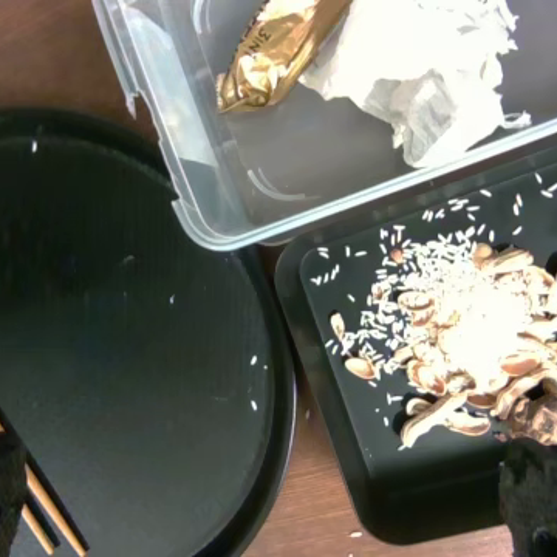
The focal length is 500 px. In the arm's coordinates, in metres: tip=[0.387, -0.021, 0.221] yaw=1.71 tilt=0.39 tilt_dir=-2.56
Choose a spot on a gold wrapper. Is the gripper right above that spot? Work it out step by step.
Gold wrapper: pixel (293, 23)
Going straight down, the gripper lands at: (324, 306)
Error right in the image ≈ -0.019 m
Error up in the image ≈ 0.162 m
Image right, in the arm's axes = (cos(yaw), sin(yaw)) = (cos(1.71), sin(1.71)) = (-0.139, 0.990)
Image up, in the arm's axes = (-sin(yaw), cos(yaw)) = (-0.990, -0.139)
Move = error right × image right + error up × image up = -0.019 × (-0.139, 0.990) + 0.162 × (-0.990, -0.139) = (-0.158, -0.041) m
New position = tip + move = (0.387, -0.021) + (-0.158, -0.041) = (0.229, -0.062) m
Length of the move = √((-0.158)² + (-0.041)²) = 0.163 m
Lined up (within 0.02 m)? 0.163 ≥ 0.02, so no
